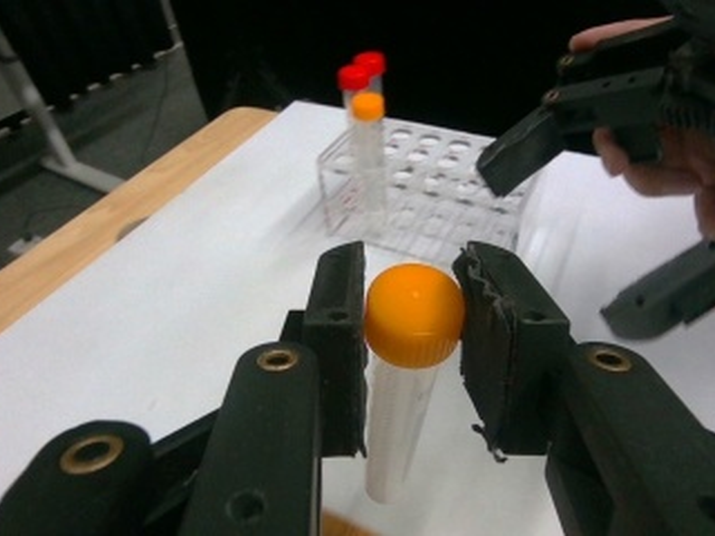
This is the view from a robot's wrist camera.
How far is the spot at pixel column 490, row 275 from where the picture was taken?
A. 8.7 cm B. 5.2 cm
A. 8.7 cm
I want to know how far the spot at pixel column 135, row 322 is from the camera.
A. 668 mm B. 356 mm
B. 356 mm
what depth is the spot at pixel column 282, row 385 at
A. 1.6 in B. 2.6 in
B. 2.6 in
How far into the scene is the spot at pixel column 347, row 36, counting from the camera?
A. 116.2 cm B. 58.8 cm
A. 116.2 cm
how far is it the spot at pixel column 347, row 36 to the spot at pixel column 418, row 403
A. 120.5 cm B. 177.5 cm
A. 120.5 cm
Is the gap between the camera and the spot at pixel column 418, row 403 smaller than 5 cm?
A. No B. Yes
A. No
